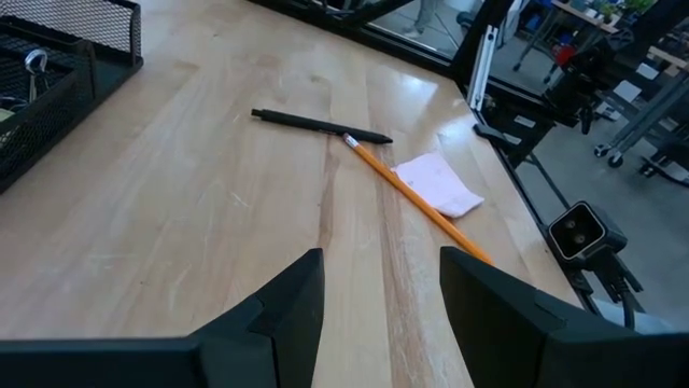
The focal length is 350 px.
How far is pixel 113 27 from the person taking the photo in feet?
0.94

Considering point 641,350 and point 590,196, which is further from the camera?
point 590,196

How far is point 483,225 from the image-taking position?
1.046 ft

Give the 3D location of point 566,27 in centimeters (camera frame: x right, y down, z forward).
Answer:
(275.1, -213.3, 432.5)

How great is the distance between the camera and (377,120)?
15.72 inches

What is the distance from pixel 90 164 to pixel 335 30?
0.47m

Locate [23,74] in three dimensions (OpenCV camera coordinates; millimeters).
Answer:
(-197, -74, 210)

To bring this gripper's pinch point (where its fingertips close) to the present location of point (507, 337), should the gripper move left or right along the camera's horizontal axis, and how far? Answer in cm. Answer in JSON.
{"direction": "right", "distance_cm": 2.2}

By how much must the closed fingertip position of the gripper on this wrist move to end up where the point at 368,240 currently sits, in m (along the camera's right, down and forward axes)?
(0.005, 0.012, 0.141)

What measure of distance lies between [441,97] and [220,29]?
330 mm

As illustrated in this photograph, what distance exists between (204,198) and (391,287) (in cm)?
13.4

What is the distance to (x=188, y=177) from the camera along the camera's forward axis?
0.23m

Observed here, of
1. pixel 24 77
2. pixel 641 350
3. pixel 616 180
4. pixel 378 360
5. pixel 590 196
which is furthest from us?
pixel 616 180

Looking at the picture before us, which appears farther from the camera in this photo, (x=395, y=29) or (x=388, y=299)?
(x=395, y=29)

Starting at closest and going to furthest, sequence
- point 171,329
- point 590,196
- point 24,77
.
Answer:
1. point 171,329
2. point 24,77
3. point 590,196

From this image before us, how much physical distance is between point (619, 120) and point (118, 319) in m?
4.66

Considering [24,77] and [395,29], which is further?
[395,29]

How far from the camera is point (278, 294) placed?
74 millimetres

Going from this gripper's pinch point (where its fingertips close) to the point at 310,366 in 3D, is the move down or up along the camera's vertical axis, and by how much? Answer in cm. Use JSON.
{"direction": "down", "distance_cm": 2.2}

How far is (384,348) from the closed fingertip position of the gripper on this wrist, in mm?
106

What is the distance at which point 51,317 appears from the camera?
14.7 centimetres

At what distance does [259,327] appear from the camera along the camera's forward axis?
2.39 inches

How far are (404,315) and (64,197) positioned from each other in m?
0.20

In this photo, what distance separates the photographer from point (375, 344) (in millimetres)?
193

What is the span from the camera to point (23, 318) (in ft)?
0.47

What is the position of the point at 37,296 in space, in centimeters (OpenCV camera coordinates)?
(-13.6, 4.3, 15.1)

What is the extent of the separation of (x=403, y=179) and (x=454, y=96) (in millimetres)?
317
